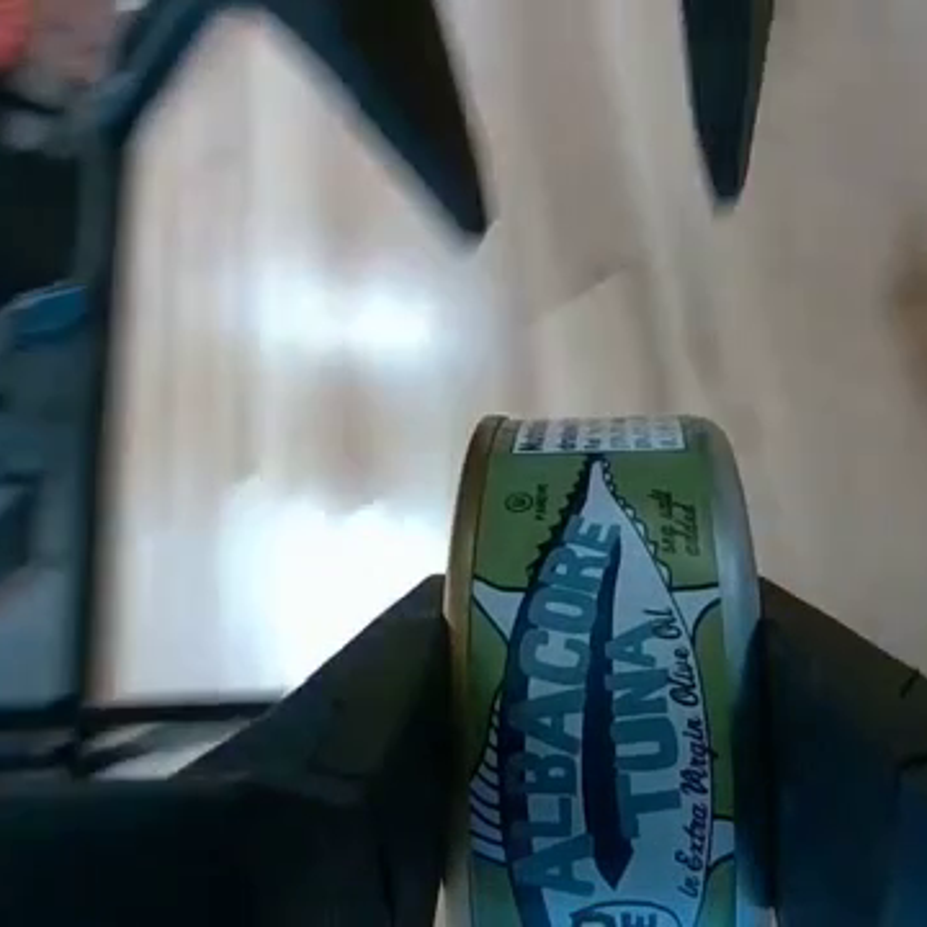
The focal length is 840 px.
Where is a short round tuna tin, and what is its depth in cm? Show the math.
Pixel: (614, 642)
Edge pixels: (454, 670), (745, 670)
Size in pixels = 745 - 454 = 291 px
Actual size ≈ 2.9 cm
Distance from the camera = focal length * actual size / size in pixels = 840 * 2.9 / 291 = 8.4 cm
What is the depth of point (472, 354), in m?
0.28
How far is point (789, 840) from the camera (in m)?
0.08
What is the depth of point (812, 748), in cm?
7.2
